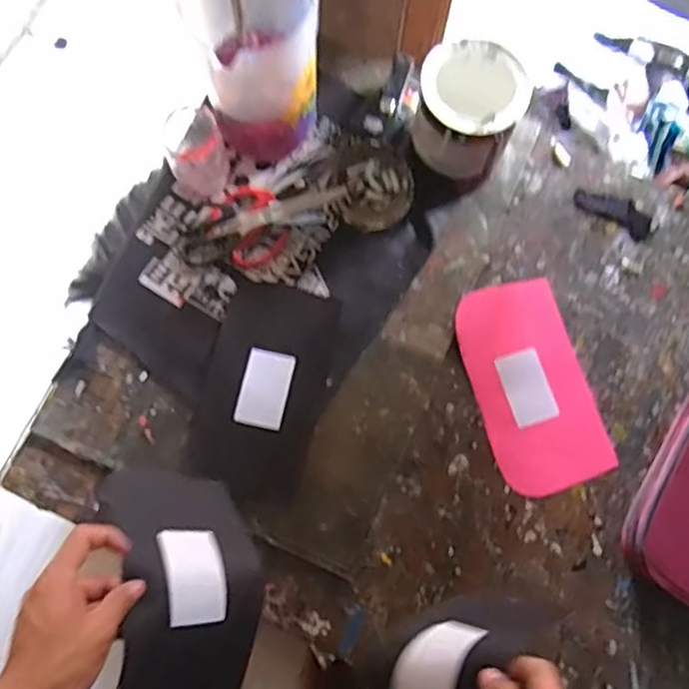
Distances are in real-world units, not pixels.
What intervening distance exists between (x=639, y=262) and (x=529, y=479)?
29.1cm

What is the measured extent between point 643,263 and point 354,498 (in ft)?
1.426

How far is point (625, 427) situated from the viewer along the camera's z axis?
750 millimetres

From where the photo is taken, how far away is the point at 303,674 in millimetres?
1225

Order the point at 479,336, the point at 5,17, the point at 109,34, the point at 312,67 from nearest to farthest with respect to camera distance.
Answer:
the point at 312,67
the point at 479,336
the point at 5,17
the point at 109,34

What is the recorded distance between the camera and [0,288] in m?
1.665

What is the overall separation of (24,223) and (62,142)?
22.5cm

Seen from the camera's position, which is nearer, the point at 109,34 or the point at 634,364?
the point at 634,364

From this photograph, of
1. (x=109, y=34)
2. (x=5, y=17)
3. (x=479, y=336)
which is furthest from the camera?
(x=109, y=34)

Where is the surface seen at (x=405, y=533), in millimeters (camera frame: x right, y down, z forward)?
(65, 200, 720)

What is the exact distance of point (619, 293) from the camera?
0.790 metres

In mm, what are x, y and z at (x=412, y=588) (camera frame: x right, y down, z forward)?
(71, 252, 702)

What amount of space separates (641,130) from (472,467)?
54.2 cm

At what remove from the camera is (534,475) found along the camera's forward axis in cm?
73.5

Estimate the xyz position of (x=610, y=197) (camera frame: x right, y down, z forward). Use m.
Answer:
(0.319, -0.176, 0.813)

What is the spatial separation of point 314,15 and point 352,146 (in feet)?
0.580

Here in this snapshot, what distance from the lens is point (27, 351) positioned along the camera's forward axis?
63.18 inches

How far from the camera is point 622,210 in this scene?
2.663ft

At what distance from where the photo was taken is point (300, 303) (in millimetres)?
763

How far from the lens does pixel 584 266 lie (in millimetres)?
794

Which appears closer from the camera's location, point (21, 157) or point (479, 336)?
point (479, 336)

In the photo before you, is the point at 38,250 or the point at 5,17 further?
the point at 38,250

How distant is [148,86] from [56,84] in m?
0.230
